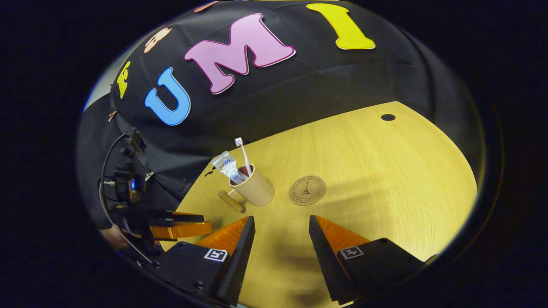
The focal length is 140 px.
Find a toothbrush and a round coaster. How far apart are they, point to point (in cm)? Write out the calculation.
Toothbrush: at (248, 166), depth ~ 33.1 cm
Round coaster: at (307, 191), depth ~ 30.0 cm
Difference across the image ~ 15.2 cm
Depth difference = 33.1 - 30.0 = 3.1 cm
Total distance = sqrt(difference across the image**2 + depth difference**2) = sqrt(15.2**2 + 3.1**2) = 15.5 cm
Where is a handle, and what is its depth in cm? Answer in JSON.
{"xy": [225, 196], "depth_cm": 28.9}
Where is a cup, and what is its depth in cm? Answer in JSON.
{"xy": [255, 189], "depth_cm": 30.1}
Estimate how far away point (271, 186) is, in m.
0.375
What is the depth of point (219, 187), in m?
0.513
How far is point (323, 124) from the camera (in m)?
0.503
